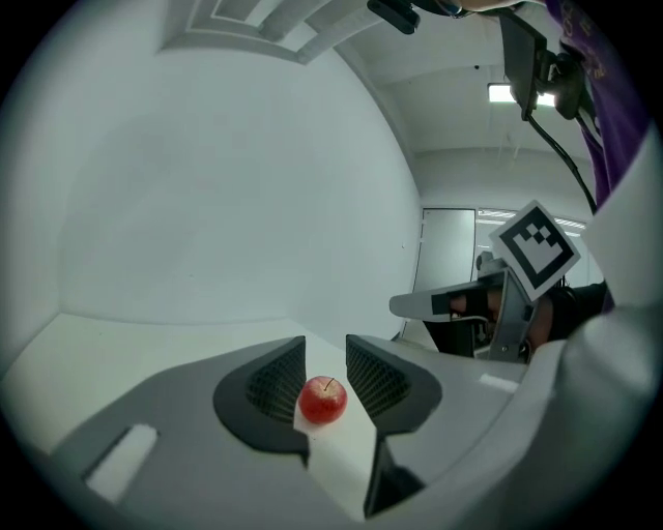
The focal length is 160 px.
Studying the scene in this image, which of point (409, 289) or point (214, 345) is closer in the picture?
point (214, 345)

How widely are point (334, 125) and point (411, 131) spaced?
2.358 metres

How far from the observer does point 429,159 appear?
2.288 m

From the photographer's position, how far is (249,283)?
0.504m

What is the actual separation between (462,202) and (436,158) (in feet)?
3.224

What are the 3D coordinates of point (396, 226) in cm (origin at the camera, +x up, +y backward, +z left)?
(37.9, -149.0, -65.9)

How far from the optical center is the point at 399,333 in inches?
87.43

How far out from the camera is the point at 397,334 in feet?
6.934

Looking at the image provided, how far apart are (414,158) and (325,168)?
9.312 feet

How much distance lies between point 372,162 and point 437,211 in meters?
1.894

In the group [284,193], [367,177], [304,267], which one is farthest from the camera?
[367,177]

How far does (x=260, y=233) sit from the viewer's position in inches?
20.12

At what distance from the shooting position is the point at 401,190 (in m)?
1.547

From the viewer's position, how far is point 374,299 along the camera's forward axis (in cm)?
129.0

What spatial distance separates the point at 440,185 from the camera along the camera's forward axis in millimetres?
2175

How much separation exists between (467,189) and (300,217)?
2.863 metres

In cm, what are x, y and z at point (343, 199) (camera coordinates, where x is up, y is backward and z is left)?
(35.5, -82.3, -6.8)

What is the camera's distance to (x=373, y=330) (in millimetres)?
1378

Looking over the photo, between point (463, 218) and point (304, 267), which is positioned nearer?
point (304, 267)

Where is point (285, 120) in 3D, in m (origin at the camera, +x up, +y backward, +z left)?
(0.575, -0.483, 0.183)

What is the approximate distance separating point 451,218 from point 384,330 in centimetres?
203.7

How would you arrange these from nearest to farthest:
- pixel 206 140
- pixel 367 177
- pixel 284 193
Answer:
pixel 206 140
pixel 284 193
pixel 367 177

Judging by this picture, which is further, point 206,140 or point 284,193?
point 284,193
